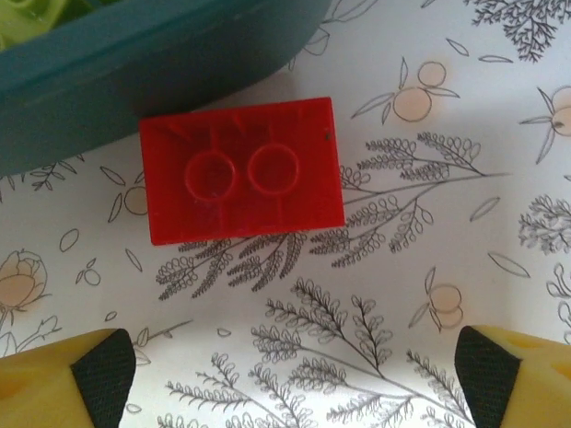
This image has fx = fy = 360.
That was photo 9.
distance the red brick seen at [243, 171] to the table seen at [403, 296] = 6.2 cm
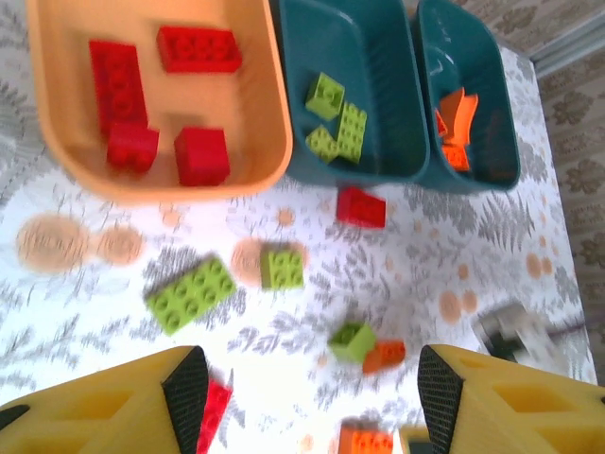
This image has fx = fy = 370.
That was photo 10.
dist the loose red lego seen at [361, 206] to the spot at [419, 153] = 8.3 cm
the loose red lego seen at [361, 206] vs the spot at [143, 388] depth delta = 30.2 cm
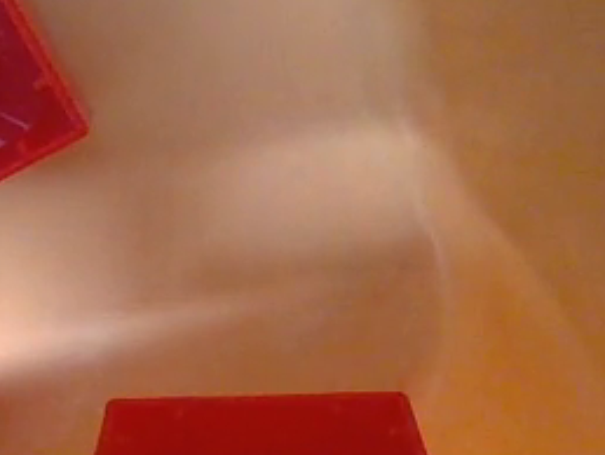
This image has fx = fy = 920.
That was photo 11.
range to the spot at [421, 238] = 14.0 cm
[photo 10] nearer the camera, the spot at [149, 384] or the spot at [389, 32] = The spot at [149, 384]
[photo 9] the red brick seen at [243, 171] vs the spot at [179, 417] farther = The spot at [179, 417]
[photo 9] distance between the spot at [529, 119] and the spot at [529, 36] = 2.5 cm
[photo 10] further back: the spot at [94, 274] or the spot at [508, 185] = The spot at [508, 185]
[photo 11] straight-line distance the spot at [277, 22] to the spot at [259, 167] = 2.1 cm
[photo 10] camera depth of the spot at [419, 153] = 37.9 cm
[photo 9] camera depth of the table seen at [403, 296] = 10.9 cm
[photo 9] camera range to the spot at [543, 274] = 10.7 cm
